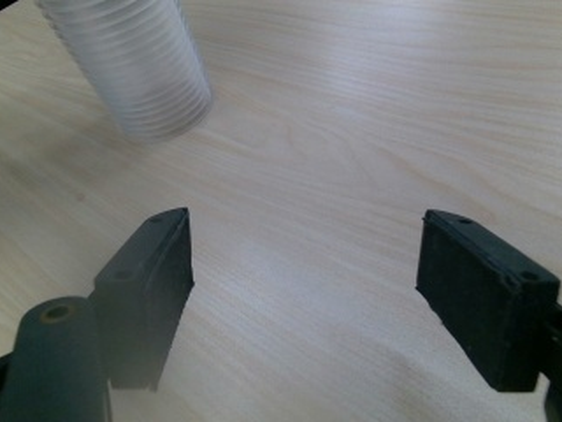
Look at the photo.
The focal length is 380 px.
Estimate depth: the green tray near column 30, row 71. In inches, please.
not in the image
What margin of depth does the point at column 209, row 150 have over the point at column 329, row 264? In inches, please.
2.4 in
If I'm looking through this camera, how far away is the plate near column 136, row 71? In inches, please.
no plate in this image
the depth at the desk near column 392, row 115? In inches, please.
8.6 in
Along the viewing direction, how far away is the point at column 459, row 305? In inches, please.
3.4 in
